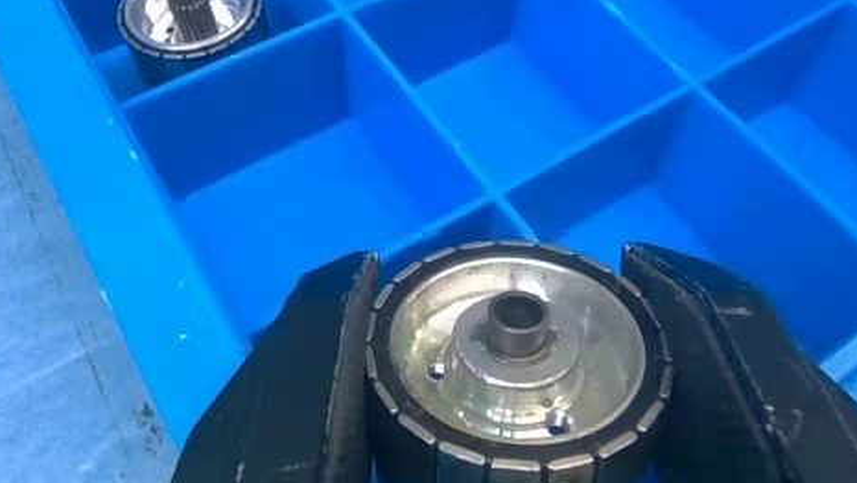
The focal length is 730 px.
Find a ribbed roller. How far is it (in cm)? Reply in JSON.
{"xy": [513, 397], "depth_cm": 7.5}
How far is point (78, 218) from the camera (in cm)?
10.9
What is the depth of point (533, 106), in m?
0.184
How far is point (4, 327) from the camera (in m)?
0.158
